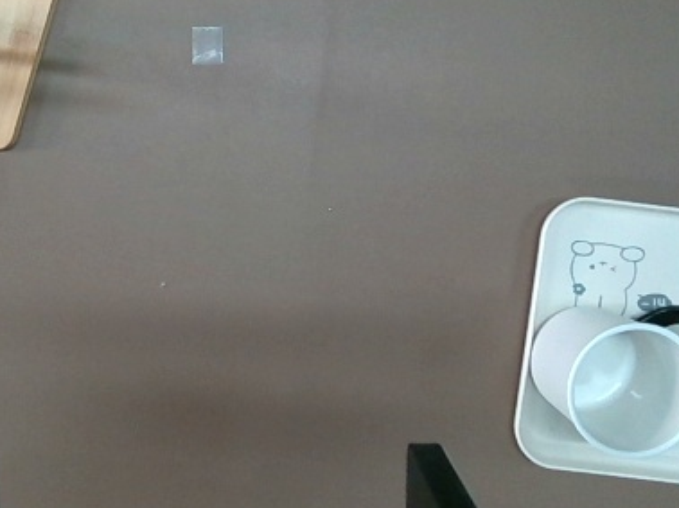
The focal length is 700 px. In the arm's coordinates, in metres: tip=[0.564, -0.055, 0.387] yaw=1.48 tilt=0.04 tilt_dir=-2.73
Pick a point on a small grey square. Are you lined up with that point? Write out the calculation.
Small grey square: pixel (205, 38)
Going straight down, the gripper lands at: (246, 250)
Offset right in the picture ≈ -0.029 m
Offset up in the picture ≈ 0.169 m
Picture right, in the arm's axes = (cos(yaw), sin(yaw)) = (cos(1.48), sin(1.48)) = (0.091, 0.996)
Picture up, in the arm's axes = (-sin(yaw), cos(yaw)) = (-0.996, 0.091)
Move = offset right × picture right + offset up × picture up = -0.029 × (0.091, 0.996) + 0.169 × (-0.996, 0.091) = (-0.171, -0.014) m
New position = tip + move = (0.564, -0.055) + (-0.171, -0.014) = (0.393, -0.069) m
Distance to move = √((-0.171)² + (-0.014)²) = 0.172 m
Lined up (within 0.02 m)? 0.172 ≥ 0.02, so no
